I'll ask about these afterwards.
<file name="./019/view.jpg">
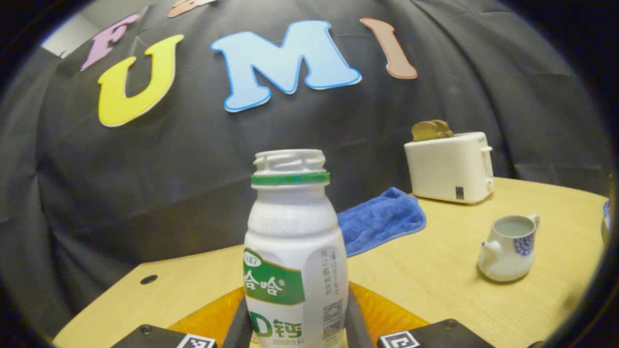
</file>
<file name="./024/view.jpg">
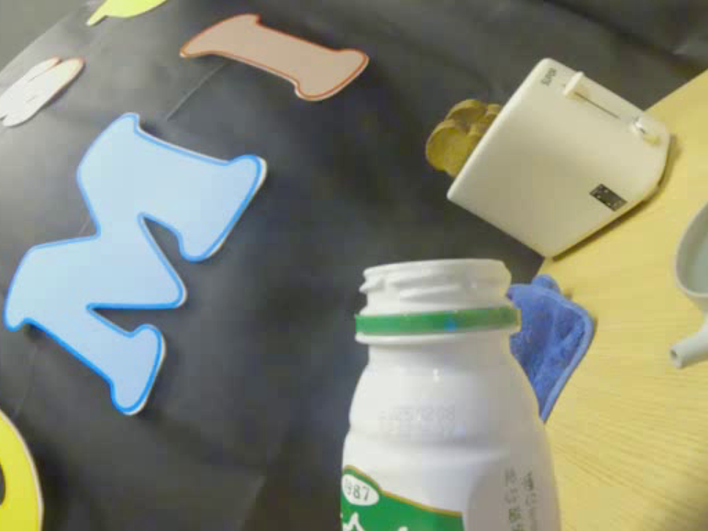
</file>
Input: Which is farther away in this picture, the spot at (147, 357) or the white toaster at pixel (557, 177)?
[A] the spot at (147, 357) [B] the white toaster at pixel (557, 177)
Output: [A] the spot at (147, 357)
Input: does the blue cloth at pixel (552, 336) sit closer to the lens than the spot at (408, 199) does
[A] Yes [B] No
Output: [A] Yes
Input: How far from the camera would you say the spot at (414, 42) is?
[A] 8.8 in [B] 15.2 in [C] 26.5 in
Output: [C] 26.5 in
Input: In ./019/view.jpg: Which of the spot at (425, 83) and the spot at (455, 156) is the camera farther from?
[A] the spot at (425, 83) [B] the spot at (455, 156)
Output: [A] the spot at (425, 83)
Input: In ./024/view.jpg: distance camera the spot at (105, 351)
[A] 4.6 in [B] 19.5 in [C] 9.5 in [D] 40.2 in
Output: [B] 19.5 in
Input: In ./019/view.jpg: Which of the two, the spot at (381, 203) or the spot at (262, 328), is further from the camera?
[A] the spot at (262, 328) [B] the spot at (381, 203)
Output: [B] the spot at (381, 203)
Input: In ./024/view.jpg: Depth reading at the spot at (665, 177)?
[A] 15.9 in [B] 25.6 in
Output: [A] 15.9 in
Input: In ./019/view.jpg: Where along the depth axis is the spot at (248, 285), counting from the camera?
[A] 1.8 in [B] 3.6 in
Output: [B] 3.6 in
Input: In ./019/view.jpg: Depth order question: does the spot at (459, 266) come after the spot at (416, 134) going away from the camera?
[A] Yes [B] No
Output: [B] No
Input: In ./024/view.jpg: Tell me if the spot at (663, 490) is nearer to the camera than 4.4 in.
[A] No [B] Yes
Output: [A] No
